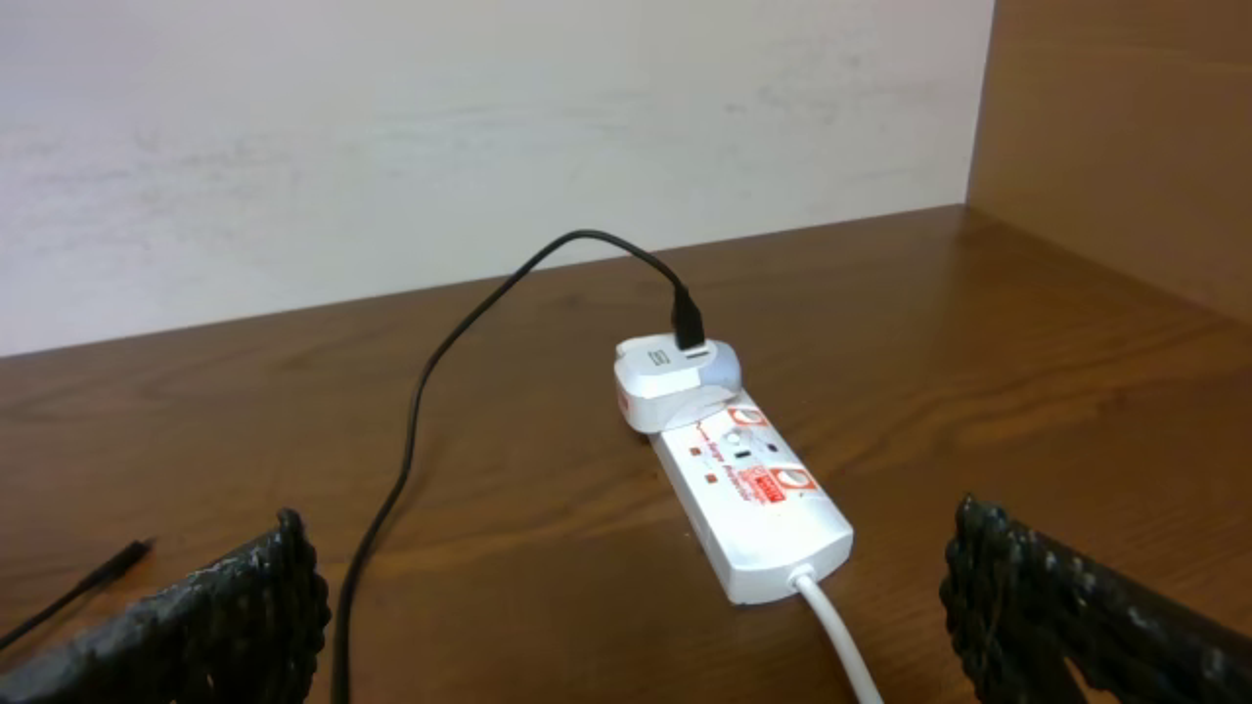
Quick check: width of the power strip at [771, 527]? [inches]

2.4 in.

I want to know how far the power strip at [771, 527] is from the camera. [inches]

11.2 in.

